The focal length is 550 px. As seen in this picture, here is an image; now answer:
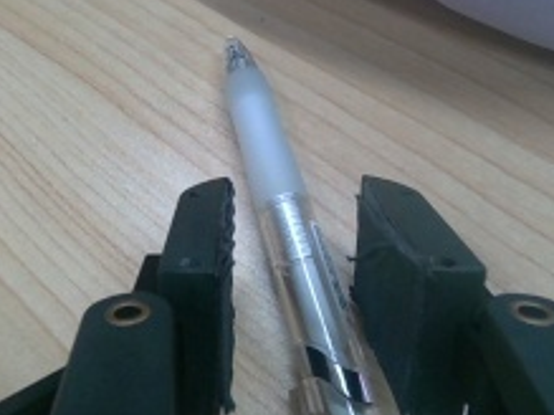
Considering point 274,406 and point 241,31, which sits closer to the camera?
point 274,406

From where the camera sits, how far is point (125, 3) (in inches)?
6.46

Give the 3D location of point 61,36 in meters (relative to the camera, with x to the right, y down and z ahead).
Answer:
(-0.064, -0.050, 0.157)

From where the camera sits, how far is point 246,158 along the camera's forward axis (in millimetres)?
125

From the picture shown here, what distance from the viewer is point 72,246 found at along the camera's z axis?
121 millimetres

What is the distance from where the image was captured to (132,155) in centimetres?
13.3

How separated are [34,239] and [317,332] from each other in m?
0.068

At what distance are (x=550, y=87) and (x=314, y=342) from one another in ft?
0.301

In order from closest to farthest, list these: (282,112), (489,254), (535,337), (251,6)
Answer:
(535,337) < (489,254) < (282,112) < (251,6)

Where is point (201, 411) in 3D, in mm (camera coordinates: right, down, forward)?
(-11, 28, 77)

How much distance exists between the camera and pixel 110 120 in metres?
0.140

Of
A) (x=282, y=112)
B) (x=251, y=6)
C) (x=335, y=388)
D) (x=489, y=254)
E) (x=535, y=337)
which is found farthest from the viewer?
(x=251, y=6)

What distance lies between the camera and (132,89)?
0.476 ft

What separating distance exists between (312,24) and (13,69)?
86 mm

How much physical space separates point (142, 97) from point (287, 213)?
5.7 centimetres

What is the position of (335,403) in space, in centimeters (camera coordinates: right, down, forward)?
(1.0, 3.3, 9.4)

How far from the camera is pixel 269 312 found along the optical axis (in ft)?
0.365

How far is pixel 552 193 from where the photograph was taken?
124 millimetres

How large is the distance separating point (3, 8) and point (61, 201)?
0.263 ft

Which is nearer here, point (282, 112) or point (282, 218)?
point (282, 218)

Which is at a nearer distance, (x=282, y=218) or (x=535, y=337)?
(x=535, y=337)

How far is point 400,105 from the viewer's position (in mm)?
139

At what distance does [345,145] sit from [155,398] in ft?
0.293
